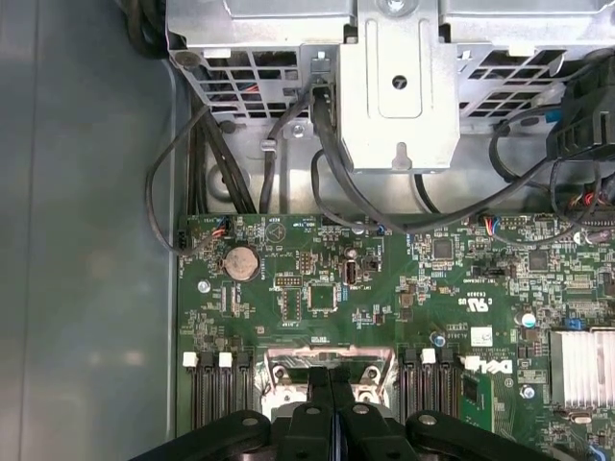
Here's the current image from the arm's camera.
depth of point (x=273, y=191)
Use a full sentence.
The camera sees point (x=273, y=191) at a depth of 25.2 cm.
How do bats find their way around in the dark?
Many bats use echolocation, making high-pitched calls and listening for the echoes.
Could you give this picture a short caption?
Gripper over a green circuit board
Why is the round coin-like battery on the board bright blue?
It isn't blue; it's silvery beige.
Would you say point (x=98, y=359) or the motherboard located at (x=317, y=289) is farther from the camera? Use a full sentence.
Between point (x=98, y=359) and the motherboard located at (x=317, y=289), the one lying at greater depth is the motherboard located at (x=317, y=289).
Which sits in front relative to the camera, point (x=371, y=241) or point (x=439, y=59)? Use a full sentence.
Point (x=371, y=241) and point (x=439, y=59) differ in depth, and the closer of them is point (x=439, y=59).
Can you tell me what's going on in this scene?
A dark gripper reaches in from the bottom toward a metal frame on a circuit board inside an open computer chassis. Black cables run across the upper part, near silver metal panels with rectangular openings. A plain grey surface fills the left side.
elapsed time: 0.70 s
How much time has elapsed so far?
0.70 s
